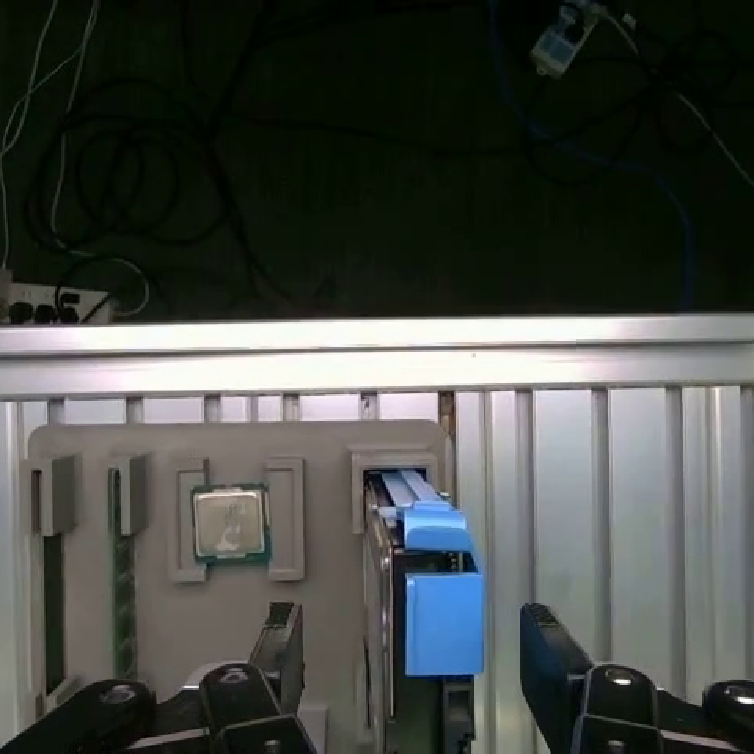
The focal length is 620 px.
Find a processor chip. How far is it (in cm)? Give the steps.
Position in the image: (230, 514)
Edges: (227, 486), (232, 560)
Size in the image = sqrt((232 - 227)^2 + (560 - 486)^2) = 74 px
True size ≈ 3.5 cm
Distance from the camera = focal length * true size / size in the image = 620 * 3.5 / 74 = 29.3 cm
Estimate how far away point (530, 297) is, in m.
1.161
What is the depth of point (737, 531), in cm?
32.4
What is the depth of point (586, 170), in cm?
116.2
